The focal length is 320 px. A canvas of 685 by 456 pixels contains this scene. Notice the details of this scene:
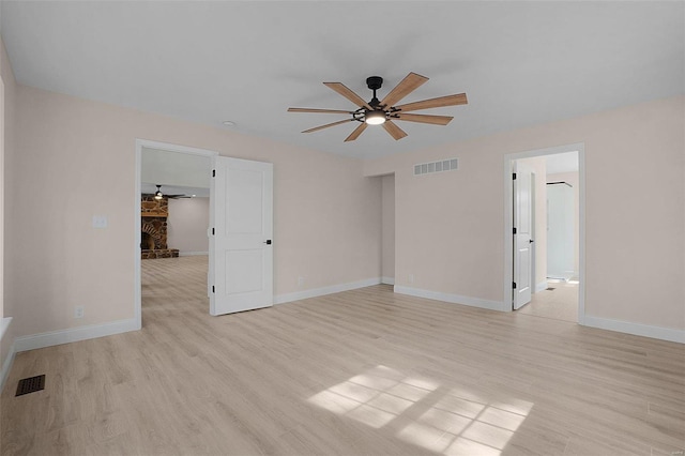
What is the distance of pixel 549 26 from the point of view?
7.18 feet

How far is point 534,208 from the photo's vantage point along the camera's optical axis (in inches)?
228

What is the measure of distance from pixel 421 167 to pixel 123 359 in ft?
16.0

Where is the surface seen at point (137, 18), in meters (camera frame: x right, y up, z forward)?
(-1.36, 1.38, 2.12)

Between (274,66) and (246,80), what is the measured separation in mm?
419

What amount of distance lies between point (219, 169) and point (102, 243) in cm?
162

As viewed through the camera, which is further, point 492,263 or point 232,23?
point 492,263

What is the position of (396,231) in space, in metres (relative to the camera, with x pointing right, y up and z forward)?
(1.01, -0.07, 6.00)

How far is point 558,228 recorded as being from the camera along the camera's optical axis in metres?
7.65

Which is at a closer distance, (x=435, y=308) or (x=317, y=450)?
(x=317, y=450)

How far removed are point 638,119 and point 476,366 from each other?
331 centimetres

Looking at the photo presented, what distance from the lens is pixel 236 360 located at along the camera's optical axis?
9.54 ft

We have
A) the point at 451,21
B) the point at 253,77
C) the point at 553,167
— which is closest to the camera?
the point at 451,21

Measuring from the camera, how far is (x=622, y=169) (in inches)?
145

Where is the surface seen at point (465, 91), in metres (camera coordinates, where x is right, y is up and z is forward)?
(1.23, 1.37, 3.23)

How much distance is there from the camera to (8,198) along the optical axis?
276 cm

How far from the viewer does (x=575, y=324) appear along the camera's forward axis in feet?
12.9

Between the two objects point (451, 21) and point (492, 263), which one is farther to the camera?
point (492, 263)

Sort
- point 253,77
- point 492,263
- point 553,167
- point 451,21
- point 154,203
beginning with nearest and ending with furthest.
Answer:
point 451,21, point 253,77, point 492,263, point 553,167, point 154,203

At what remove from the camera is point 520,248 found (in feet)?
15.7

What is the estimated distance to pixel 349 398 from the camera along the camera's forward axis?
226 centimetres

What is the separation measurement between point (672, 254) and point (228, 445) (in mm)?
4504

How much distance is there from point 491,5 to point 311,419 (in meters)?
2.81
